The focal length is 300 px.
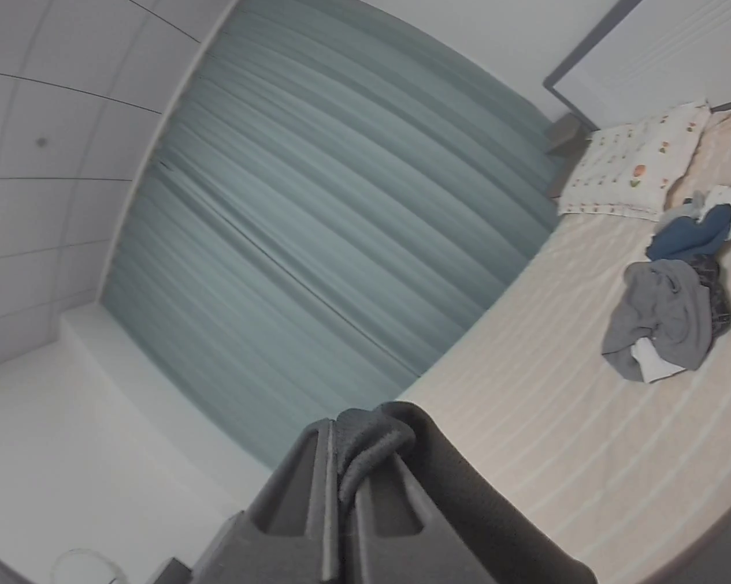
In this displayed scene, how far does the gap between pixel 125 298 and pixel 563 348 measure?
10.379 ft

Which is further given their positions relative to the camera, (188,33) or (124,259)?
(124,259)

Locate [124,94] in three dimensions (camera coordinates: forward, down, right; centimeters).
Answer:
(130.7, -126.2, -153.8)

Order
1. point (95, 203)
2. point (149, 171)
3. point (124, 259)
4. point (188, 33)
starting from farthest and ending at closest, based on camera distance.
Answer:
point (124, 259) > point (149, 171) > point (95, 203) > point (188, 33)

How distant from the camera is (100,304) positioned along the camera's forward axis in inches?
91.78

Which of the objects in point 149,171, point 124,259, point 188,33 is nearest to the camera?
point 188,33

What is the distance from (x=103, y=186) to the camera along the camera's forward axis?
1.648 metres

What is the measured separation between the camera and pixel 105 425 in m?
1.903

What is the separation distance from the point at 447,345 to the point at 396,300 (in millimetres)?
433

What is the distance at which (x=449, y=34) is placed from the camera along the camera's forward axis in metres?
1.248

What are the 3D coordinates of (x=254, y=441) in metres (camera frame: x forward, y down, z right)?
(2.356, 1.312, -0.931)

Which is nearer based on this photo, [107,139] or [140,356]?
[107,139]

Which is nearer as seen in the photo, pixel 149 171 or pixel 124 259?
pixel 149 171

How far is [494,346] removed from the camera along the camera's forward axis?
1.151 metres

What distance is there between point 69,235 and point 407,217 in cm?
249.3

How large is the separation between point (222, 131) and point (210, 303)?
126.6cm

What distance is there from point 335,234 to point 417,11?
1.365m

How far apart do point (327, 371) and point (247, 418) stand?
3.034 ft

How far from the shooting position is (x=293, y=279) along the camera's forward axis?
1912mm

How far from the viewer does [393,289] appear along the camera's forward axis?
5.958 ft

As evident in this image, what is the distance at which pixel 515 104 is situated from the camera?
1.434m

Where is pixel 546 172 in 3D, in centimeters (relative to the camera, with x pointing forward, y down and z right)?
(151.0, -65.9, 105.2)

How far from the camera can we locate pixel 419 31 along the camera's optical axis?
1.374 meters
